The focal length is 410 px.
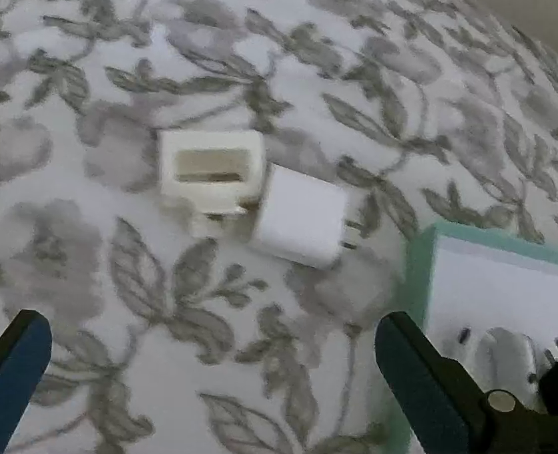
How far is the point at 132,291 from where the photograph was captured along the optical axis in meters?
0.189

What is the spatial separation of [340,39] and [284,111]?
0.091m

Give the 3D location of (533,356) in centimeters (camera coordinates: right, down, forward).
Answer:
(14.5, 7.3, 18.9)

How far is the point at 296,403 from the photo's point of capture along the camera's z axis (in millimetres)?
190

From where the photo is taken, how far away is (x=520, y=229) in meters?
0.264

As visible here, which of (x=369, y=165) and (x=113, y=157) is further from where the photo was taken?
(x=369, y=165)

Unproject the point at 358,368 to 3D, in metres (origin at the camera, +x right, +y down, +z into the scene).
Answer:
(0.043, 0.073, 0.203)

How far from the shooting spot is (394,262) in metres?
0.229

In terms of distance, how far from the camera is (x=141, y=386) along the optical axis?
0.572ft

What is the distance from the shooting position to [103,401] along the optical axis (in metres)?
0.167

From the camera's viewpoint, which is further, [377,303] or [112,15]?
[112,15]

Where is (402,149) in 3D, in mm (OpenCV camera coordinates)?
(81, -48, 256)

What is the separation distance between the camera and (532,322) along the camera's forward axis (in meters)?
0.237

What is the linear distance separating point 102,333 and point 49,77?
16.3cm

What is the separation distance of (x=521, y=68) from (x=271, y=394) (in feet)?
1.231

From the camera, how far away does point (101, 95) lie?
221mm

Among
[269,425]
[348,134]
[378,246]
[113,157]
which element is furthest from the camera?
[348,134]

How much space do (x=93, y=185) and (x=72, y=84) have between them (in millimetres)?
74

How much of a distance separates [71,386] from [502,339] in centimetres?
23.2

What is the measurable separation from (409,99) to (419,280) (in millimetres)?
131

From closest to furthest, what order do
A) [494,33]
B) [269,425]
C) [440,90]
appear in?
[269,425] → [440,90] → [494,33]

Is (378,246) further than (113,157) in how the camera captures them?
Yes

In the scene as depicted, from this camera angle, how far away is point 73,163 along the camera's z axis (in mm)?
203
